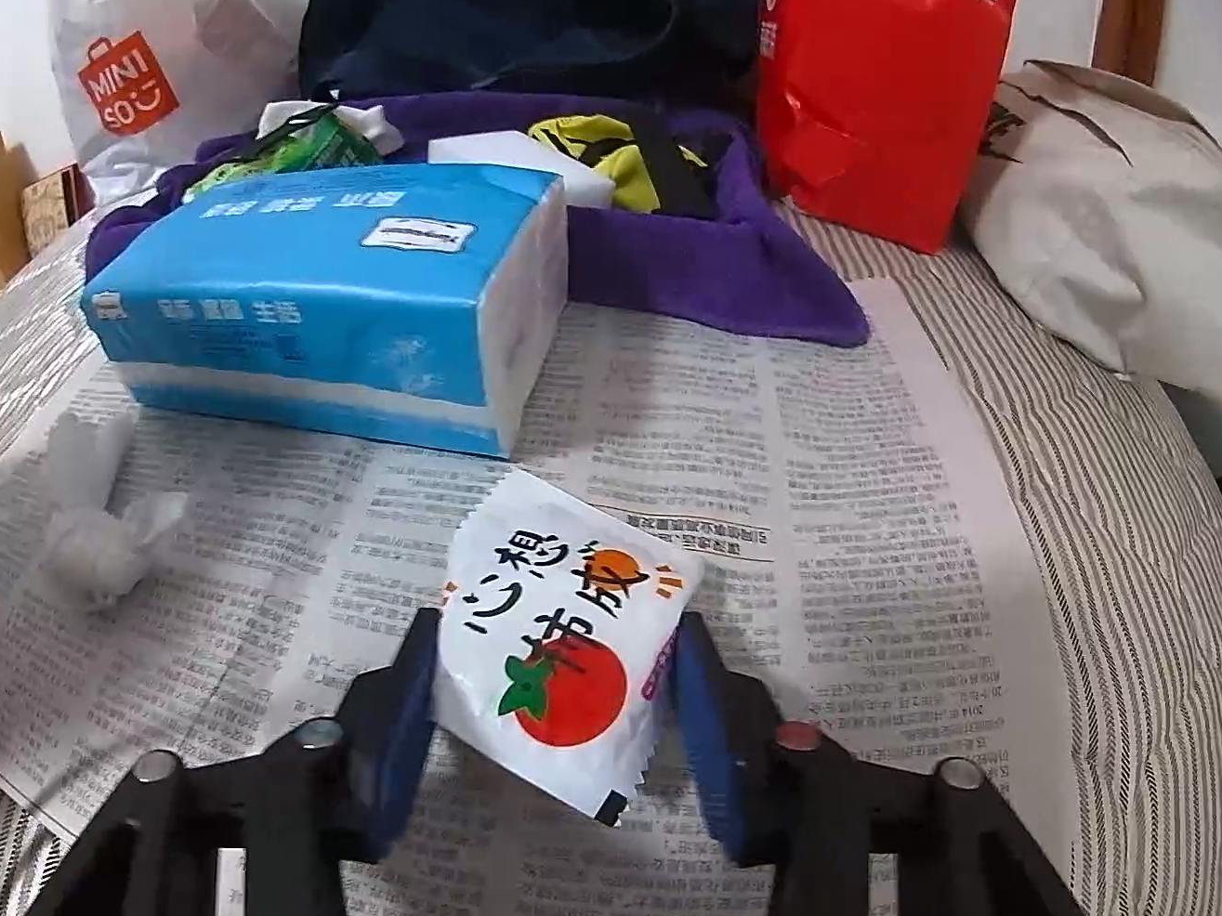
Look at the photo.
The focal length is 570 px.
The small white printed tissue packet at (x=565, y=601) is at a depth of 11 centimetres.
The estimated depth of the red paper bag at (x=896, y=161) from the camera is 24 centimetres.
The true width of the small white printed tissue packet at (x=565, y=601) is 5 centimetres.
